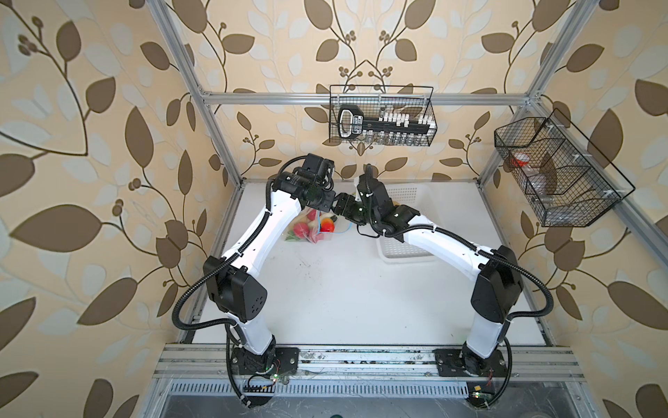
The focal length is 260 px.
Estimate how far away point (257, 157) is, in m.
1.17
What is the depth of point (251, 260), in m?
0.46
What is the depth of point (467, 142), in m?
1.09
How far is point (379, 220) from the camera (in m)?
0.63
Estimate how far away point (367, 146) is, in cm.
111.7
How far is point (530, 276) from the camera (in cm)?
42.9
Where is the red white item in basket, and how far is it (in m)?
(520, 160), 0.819 m
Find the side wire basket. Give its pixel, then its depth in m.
(546, 161), 0.820 m
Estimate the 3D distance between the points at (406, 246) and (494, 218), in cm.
77.1
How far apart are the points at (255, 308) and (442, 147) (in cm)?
97.5
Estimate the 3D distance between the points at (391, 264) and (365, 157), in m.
0.49
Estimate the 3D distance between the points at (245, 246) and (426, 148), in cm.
90.7
